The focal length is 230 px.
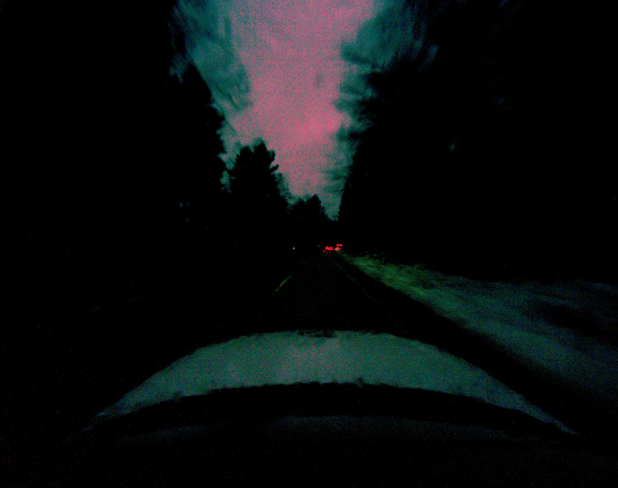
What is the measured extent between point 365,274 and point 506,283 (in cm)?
564

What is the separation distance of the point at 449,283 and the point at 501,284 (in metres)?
1.64

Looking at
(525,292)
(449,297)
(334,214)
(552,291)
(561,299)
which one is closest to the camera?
(561,299)

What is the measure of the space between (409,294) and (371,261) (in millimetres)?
12554

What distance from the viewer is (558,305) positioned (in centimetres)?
421

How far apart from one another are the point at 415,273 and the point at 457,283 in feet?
10.3

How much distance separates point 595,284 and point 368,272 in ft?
26.7

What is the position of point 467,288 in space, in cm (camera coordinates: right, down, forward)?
(488, 143, 730)

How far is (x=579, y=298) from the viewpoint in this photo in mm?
4061

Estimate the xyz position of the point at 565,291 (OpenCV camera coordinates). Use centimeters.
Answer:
(482, 92, 443)

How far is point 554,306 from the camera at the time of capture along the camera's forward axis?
4.26 metres

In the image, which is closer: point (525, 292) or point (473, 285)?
point (525, 292)

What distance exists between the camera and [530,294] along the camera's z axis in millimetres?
5019

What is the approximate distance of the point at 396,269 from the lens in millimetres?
13157

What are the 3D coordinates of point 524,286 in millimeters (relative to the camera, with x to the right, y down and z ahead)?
(5206, 1068, 5690)

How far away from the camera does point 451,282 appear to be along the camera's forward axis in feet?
27.7

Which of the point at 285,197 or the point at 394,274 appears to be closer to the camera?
the point at 394,274

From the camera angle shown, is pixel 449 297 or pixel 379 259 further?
pixel 379 259

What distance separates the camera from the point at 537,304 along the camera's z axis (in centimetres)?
463

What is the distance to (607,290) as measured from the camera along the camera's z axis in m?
3.82

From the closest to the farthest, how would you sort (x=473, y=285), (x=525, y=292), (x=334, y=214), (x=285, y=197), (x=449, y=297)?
(x=525, y=292) → (x=449, y=297) → (x=473, y=285) → (x=334, y=214) → (x=285, y=197)

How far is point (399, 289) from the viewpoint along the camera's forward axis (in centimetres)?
727

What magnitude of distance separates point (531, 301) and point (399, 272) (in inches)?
297
